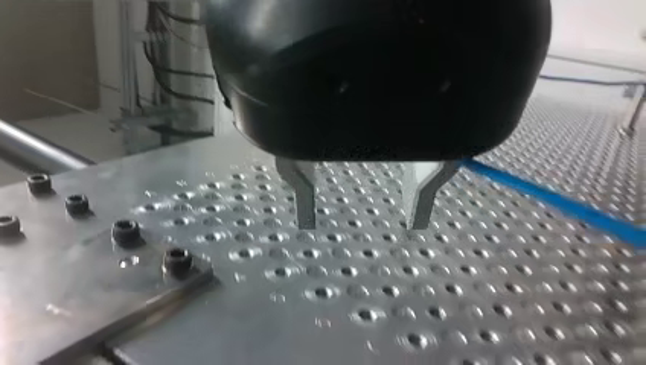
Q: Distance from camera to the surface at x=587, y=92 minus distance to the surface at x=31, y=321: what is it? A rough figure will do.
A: The depth of the surface at x=587, y=92 exceeds that of the surface at x=31, y=321 by 91 cm.
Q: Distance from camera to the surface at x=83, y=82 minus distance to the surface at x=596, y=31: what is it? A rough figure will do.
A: The depth of the surface at x=83, y=82 exceeds that of the surface at x=596, y=31 by 117 cm.
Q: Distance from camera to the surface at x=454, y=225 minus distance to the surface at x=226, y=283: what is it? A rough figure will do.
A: The depth of the surface at x=454, y=225 exceeds that of the surface at x=226, y=283 by 8 cm.
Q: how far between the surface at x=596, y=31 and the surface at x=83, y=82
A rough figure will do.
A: As the crow flies, the surface at x=596, y=31 to the surface at x=83, y=82 is 229 cm.
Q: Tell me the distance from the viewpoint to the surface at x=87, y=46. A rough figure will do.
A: The distance from the camera to the surface at x=87, y=46 is 235 cm.
